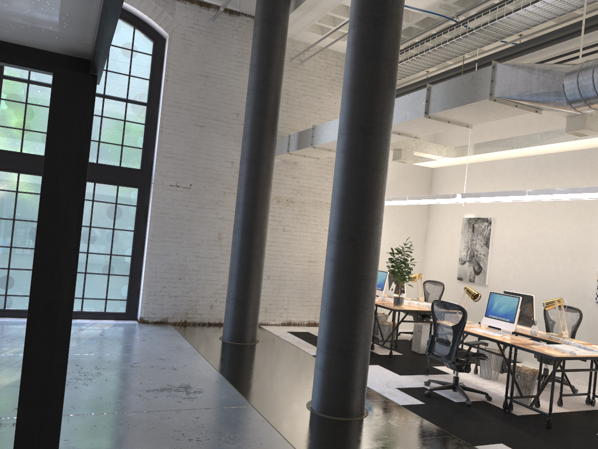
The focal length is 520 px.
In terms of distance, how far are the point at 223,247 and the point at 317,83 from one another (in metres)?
3.49

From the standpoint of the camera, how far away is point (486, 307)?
6484 mm

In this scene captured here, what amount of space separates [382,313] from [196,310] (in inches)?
133

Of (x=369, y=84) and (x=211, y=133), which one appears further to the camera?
(x=211, y=133)

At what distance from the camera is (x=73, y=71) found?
6.59 ft

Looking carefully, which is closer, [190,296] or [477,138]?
[190,296]

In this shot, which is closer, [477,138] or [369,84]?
[369,84]

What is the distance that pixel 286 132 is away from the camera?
939 centimetres

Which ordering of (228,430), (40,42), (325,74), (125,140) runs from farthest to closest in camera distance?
(325,74) > (125,140) > (228,430) > (40,42)

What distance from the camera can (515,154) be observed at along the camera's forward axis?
7.21 meters

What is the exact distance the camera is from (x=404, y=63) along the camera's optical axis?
27.4 ft

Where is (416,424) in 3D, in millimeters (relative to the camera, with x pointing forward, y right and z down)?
(4889, 1105, 1807)

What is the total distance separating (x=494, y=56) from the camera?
7.34m

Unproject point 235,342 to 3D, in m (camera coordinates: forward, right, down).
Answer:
(7.66, -0.95, 1.62)

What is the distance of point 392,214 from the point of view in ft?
34.1

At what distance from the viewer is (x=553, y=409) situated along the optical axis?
5826 millimetres

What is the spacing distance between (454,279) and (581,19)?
4.78m

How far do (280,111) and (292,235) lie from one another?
7.34 ft

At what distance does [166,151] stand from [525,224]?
603 centimetres

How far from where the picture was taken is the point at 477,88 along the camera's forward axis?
4635mm

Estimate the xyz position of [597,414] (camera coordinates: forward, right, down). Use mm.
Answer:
(5815, 3355, 2038)

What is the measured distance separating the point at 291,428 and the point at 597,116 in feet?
13.5

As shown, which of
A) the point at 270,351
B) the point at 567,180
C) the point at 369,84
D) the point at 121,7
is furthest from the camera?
the point at 567,180
